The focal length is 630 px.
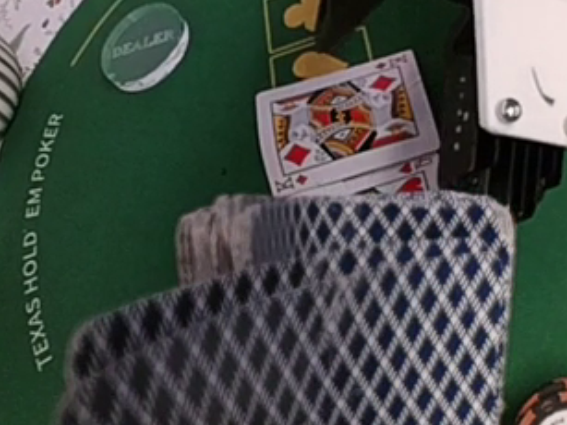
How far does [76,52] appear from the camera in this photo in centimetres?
40.8

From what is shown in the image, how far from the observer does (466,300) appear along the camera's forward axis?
72 millimetres

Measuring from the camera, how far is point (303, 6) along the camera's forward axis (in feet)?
1.131

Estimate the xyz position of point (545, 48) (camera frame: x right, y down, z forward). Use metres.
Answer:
(0.076, -0.047, 0.167)

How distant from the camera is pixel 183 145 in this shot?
342 millimetres

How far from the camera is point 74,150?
0.375 m

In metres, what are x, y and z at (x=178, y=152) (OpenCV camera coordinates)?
(-0.058, -0.032, 0.341)

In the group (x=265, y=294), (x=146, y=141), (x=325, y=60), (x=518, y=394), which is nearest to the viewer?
(x=265, y=294)

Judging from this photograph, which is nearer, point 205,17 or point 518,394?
point 518,394

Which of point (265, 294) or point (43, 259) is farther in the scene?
point (43, 259)

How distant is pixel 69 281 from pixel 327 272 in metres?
0.309

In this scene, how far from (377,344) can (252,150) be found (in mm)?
266

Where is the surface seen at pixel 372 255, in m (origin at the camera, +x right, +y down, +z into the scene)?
(0.009, 0.004, 0.063)

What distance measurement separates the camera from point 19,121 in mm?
408

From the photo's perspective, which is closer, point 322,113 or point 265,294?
point 265,294

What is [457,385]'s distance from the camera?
69mm

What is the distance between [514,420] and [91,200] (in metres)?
0.252

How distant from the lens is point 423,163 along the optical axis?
280 mm

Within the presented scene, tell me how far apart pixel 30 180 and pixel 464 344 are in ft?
1.189

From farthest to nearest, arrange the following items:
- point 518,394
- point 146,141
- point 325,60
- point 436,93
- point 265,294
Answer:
1. point 146,141
2. point 325,60
3. point 436,93
4. point 518,394
5. point 265,294

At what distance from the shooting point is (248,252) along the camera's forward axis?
0.072 m

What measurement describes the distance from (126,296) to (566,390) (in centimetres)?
21.7
